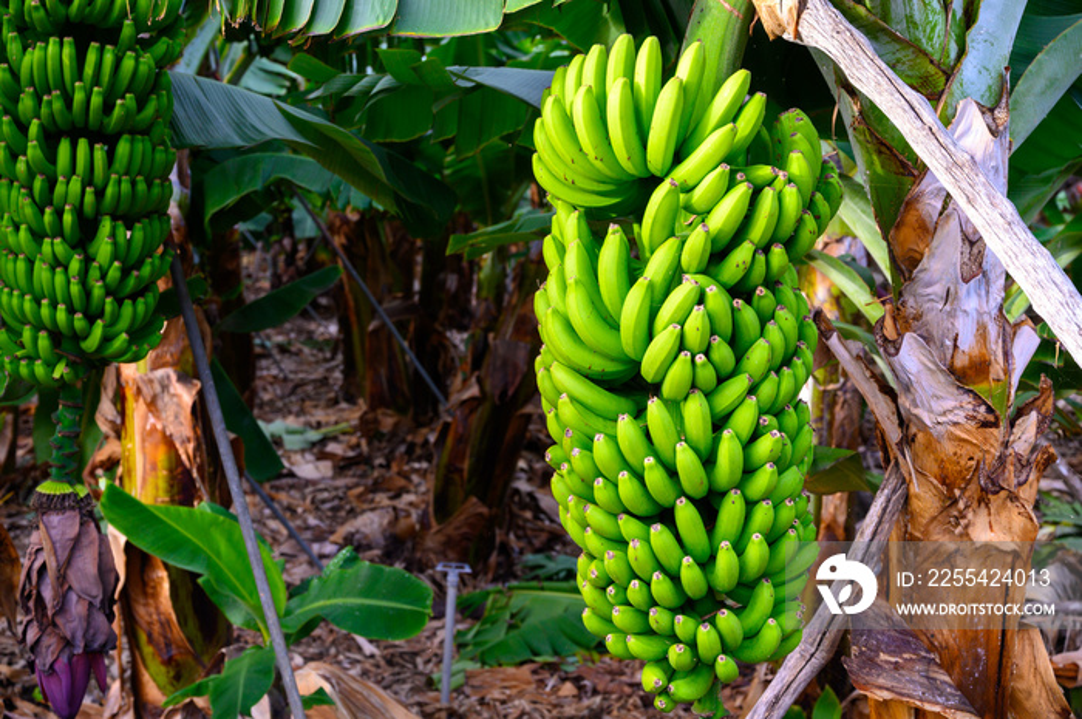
### Okay, how far behind point 884,201 does the metal stake at 450,622 sit (m)? Format: JSON
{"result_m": 1.06}

### Could you estimate how far the green banana bunch at 680,357 is from the camera (m)? Format: JSON
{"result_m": 1.46}

### What's the depth to the green banana at 691,531 (m)? Format: JSON
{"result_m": 1.50}

### For my depth test, please say which of point 615,449 and point 433,531 is the farther object. Format: JSON
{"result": "point 433,531"}

### Measure the straight-line distance from the green banana bunch at 680,357 to the metal stake at 450,622. (in m) Format: JSON
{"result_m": 1.59}

### At what distance from the camera does point 486,418 appear (m)? Format: JSON
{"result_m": 4.12}

### What is the distance between point 486,418 and the green banana at 691,531, measured point to point (m)? Format: JSON
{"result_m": 2.65}

